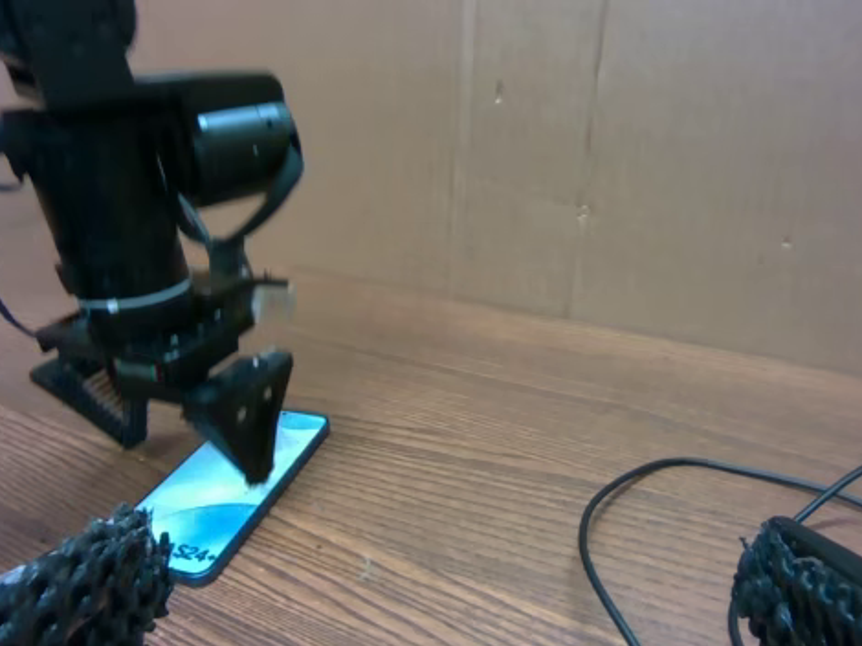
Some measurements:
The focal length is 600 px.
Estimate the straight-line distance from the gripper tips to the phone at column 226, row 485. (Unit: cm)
around 32.4 cm
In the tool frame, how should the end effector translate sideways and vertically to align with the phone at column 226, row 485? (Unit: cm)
15.3 cm to the left / 17.4 cm down
